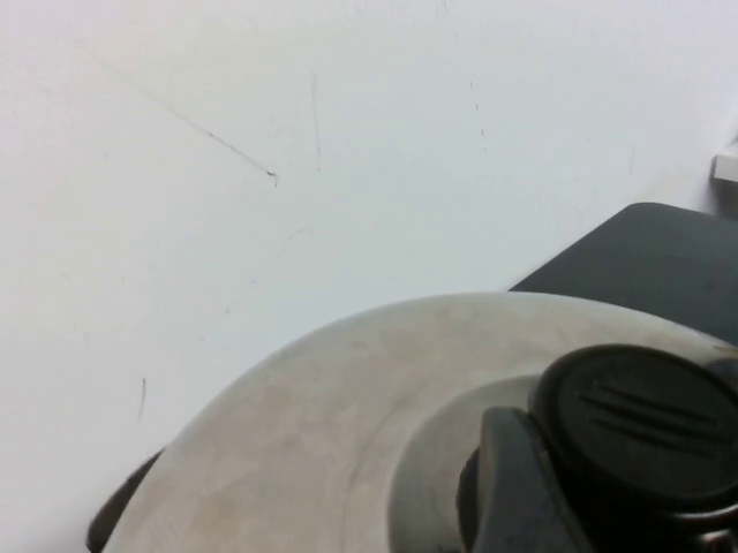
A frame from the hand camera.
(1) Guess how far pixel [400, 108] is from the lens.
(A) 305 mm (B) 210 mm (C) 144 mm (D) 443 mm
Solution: D
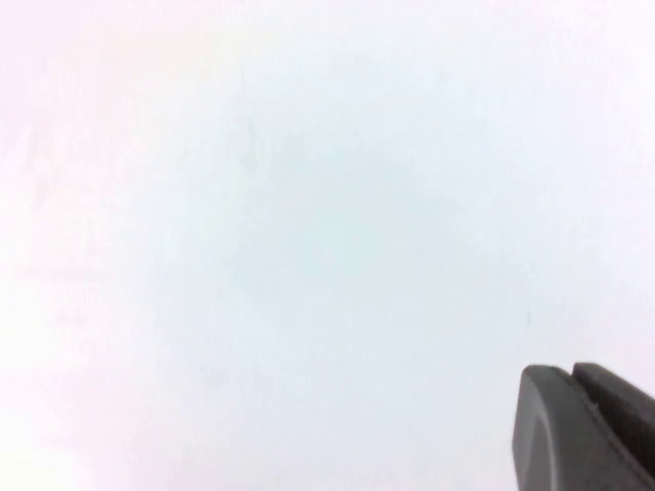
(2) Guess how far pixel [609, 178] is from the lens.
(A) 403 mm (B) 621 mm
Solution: B
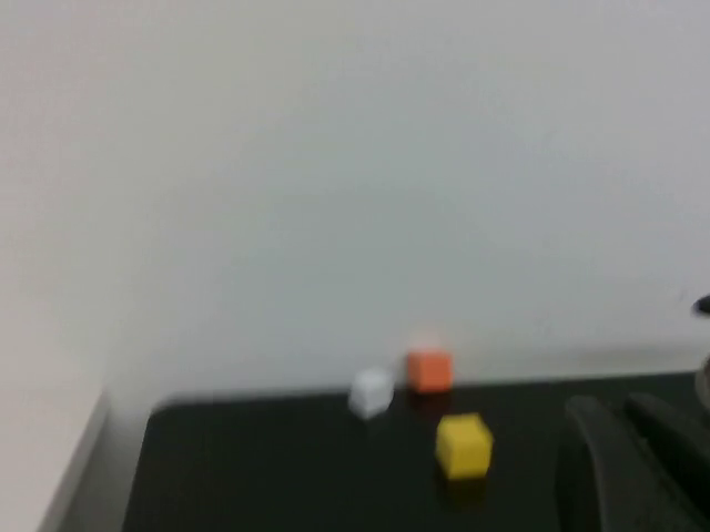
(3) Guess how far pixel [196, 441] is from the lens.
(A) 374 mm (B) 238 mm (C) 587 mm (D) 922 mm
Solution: C
